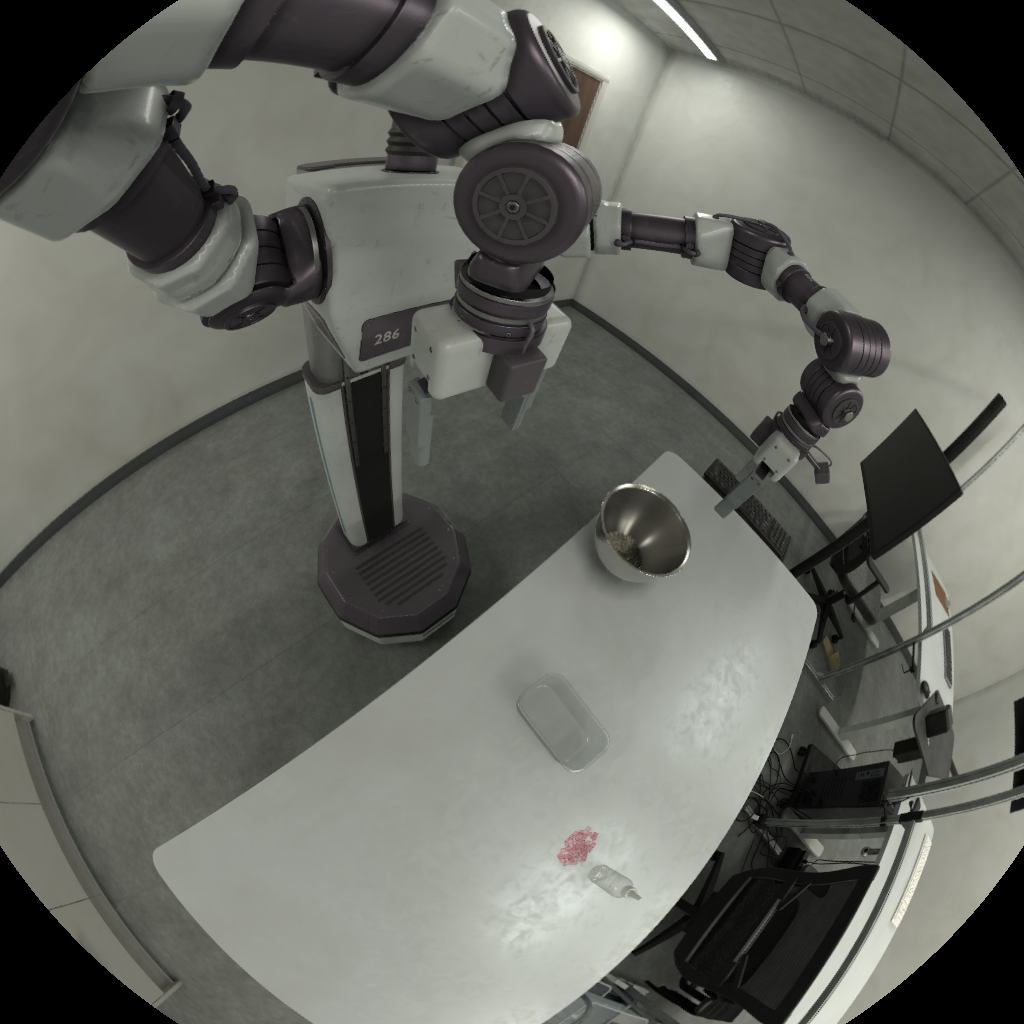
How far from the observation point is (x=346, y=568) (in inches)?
43.01

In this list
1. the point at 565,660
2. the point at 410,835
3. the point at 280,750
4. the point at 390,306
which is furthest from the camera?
the point at 280,750

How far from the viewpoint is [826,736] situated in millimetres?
1327

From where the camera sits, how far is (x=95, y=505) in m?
1.06

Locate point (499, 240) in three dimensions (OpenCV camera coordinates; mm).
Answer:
(-6, -136, 150)

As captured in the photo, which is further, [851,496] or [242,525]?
[851,496]

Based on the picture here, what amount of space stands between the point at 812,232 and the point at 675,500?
2359 millimetres

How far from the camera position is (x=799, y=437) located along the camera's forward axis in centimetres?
36.9

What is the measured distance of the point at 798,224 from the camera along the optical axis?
4.381 feet

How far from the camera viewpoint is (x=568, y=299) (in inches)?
117.39

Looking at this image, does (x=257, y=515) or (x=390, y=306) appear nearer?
(x=390, y=306)

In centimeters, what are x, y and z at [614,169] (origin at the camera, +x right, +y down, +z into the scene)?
(79.1, -264.3, 189.1)

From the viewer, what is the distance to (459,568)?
1.20m

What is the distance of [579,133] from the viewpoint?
1381 mm

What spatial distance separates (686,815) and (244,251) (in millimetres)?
980

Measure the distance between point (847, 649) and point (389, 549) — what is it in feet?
9.68

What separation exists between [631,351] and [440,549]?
2.56 metres

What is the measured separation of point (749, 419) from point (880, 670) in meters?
2.38

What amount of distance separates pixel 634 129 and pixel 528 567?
323.6 cm

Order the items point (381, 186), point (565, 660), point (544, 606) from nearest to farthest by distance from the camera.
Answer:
point (381, 186), point (565, 660), point (544, 606)

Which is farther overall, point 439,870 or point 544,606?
point 544,606

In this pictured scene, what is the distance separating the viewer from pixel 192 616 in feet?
3.41

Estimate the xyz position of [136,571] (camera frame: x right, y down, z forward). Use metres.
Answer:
(-1.685, 0.267, 1.021)
